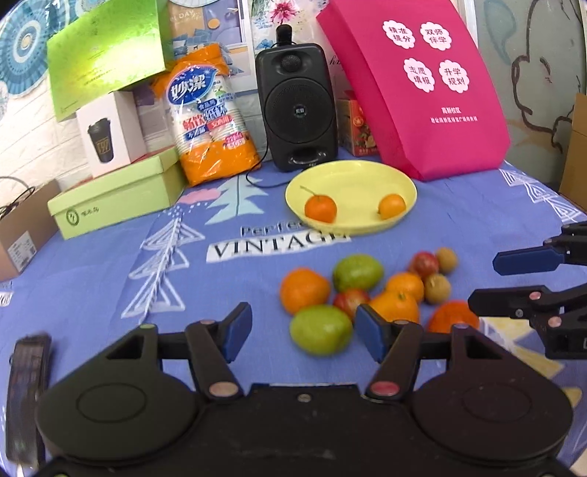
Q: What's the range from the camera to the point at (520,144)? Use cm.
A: The depth is 68 cm.
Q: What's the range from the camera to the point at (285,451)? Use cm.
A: The depth is 4 cm.
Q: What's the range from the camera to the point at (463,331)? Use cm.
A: The depth is 8 cm.
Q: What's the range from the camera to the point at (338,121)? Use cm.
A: The depth is 56 cm.
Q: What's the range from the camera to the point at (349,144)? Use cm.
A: The depth is 53 cm.
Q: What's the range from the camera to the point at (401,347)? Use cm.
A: The depth is 8 cm.
